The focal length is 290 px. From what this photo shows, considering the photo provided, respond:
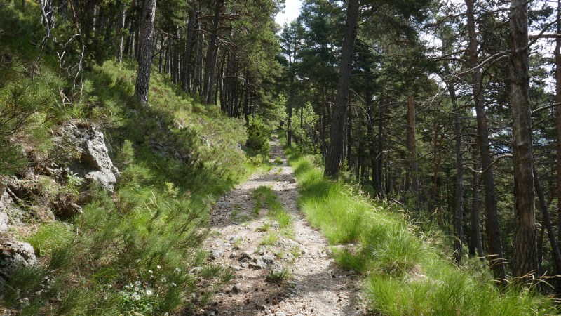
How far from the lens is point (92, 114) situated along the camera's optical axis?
4.75 meters

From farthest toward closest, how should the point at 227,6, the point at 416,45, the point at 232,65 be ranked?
the point at 232,65, the point at 227,6, the point at 416,45

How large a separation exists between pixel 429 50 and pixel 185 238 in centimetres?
939

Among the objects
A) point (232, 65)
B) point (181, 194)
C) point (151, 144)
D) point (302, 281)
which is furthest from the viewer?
point (232, 65)

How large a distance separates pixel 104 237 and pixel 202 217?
161 cm

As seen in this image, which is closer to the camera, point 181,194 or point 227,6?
point 181,194

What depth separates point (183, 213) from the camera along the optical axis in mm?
4633

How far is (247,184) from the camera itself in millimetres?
11484

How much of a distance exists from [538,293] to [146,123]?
858cm

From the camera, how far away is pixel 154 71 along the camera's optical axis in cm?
1664

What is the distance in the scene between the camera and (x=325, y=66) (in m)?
19.4

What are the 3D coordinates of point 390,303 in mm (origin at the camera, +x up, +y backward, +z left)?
(-1541, -3072, -1175)

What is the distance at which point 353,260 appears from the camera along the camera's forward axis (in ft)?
14.5

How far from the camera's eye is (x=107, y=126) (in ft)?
18.5

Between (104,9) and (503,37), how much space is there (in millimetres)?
10635

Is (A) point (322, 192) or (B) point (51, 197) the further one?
(A) point (322, 192)

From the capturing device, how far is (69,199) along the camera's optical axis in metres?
3.45

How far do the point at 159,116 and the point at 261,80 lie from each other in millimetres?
18054

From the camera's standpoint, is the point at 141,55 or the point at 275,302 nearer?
the point at 275,302

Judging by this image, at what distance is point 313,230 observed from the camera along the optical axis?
638cm

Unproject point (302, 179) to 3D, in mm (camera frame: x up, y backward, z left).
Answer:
(-859, -11602, -888)

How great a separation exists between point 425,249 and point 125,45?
21.9 meters

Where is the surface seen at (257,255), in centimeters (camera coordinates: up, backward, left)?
(-162, -479, 39)
